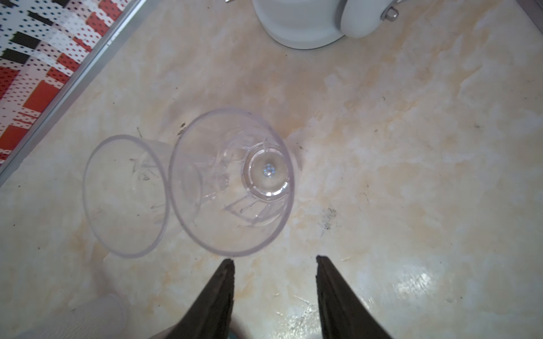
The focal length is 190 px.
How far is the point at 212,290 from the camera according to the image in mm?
73

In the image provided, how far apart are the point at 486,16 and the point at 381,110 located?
3.88 inches

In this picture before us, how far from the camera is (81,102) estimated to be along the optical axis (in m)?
0.280

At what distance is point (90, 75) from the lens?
0.926 feet

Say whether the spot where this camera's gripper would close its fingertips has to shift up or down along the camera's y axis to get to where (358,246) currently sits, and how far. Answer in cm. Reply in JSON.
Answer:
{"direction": "down", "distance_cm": 2.0}

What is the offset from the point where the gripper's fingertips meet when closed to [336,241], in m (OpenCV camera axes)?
(0.062, 0.018, 0.091)

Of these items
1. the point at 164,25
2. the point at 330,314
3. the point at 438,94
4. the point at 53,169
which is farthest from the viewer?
the point at 53,169

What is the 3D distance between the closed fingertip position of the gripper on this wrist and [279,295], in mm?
134

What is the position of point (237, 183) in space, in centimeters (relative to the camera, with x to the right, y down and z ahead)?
(-3.9, 1.7, 21.4)

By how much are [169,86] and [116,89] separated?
0.294ft

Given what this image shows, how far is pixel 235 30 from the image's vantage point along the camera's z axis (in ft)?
0.689

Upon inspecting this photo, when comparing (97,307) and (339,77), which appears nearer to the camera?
(339,77)

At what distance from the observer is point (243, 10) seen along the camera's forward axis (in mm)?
207

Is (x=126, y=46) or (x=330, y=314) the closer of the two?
(x=330, y=314)

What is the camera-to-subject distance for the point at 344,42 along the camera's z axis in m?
0.180

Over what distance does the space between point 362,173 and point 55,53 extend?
458 millimetres

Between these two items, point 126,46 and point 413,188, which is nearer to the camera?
point 413,188

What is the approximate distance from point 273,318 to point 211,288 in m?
0.174

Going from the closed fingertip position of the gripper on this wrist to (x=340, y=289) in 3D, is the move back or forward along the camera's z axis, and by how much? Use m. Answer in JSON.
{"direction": "back", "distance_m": 0.023}

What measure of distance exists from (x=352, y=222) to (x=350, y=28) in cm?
15.7

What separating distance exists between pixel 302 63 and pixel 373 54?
0.211ft

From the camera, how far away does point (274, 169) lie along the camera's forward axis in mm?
202

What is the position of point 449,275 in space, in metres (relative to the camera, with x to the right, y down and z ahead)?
(0.151, 0.087, 0.162)

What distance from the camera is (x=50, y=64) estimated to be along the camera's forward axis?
0.966 feet

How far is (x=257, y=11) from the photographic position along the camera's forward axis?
18.7 cm

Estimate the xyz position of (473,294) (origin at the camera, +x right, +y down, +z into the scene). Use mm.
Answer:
(167, 100, 158)

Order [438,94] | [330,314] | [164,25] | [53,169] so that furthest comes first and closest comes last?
[53,169]
[164,25]
[438,94]
[330,314]
